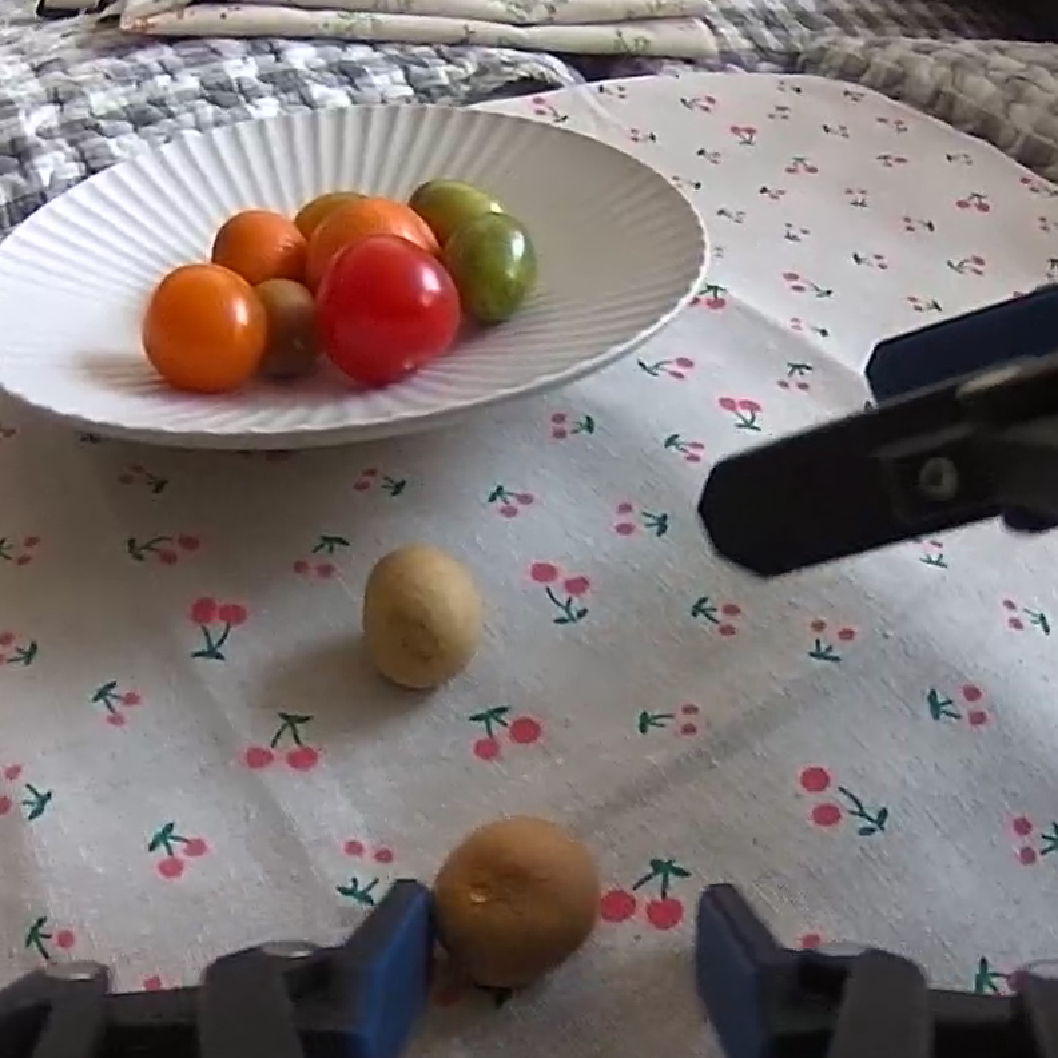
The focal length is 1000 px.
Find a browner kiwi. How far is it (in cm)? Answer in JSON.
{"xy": [517, 903], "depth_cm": 14.2}
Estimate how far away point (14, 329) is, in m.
0.229
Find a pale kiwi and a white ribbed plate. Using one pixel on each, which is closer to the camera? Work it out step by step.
Pale kiwi: at (421, 616), depth ≈ 18.9 cm
White ribbed plate: at (74, 309), depth ≈ 25.1 cm
Depths: 18.9 < 25.1
Closer to the camera: pale kiwi
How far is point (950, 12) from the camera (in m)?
0.574
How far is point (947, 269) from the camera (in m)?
0.341
